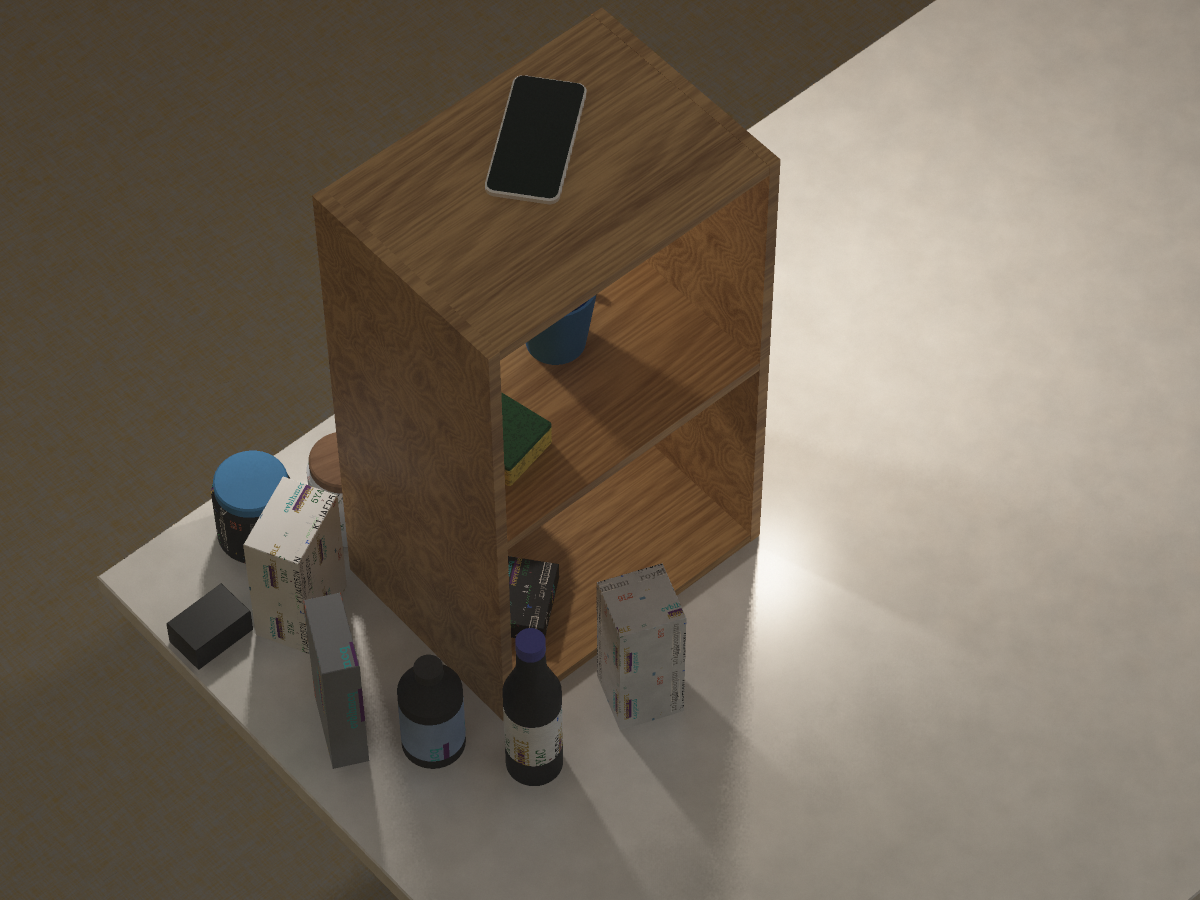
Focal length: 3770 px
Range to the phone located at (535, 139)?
3.58 metres
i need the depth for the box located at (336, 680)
3.78 metres
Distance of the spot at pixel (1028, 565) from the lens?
4.07 metres
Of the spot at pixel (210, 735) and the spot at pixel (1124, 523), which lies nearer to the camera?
the spot at pixel (1124, 523)
